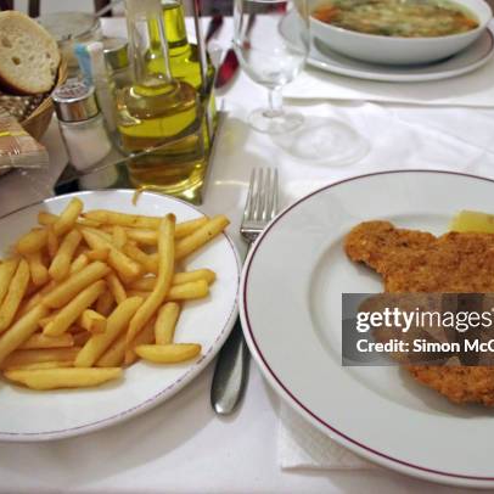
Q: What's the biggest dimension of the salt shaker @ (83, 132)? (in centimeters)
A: That's around 8.4 cm.
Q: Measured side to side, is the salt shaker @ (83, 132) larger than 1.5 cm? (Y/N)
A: Y.
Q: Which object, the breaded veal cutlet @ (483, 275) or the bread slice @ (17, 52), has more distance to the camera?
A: The bread slice, it's more distant.
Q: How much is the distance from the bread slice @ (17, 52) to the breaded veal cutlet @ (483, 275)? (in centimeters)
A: My estimate is 41.7 cm.
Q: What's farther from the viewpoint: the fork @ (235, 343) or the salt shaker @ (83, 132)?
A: I'd go with the salt shaker.
